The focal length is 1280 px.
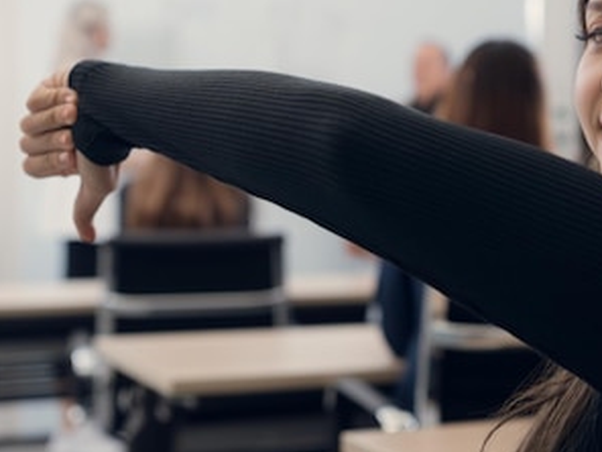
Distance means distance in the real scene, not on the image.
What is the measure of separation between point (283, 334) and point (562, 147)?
374 cm

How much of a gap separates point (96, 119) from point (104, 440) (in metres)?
2.74

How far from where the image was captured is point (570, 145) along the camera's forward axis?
6445 mm

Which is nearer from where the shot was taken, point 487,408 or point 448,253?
point 448,253

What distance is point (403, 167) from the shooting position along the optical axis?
0.66 m

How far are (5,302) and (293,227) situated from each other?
99.3 inches

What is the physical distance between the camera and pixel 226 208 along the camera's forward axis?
384cm

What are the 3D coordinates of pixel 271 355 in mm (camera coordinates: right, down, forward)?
(-62, 274, 2743)

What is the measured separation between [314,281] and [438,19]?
2438 millimetres

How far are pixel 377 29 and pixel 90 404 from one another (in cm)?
254

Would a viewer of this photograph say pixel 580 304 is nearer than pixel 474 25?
Yes

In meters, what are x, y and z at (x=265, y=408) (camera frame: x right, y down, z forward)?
(-0.09, 0.45, 3.23)

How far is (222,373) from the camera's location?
97.9 inches

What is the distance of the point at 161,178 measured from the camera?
12.4 ft

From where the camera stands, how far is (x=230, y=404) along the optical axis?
126 inches

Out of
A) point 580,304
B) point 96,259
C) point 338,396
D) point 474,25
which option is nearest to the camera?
point 580,304

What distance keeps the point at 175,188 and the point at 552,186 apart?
3137mm

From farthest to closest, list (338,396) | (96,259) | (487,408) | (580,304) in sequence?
(96,259) > (338,396) > (487,408) > (580,304)

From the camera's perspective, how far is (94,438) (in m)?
3.62

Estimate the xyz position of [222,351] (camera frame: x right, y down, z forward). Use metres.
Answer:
(-0.17, 0.27, 2.80)

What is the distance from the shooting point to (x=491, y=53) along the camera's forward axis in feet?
8.66

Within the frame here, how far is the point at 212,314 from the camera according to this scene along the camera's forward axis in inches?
138
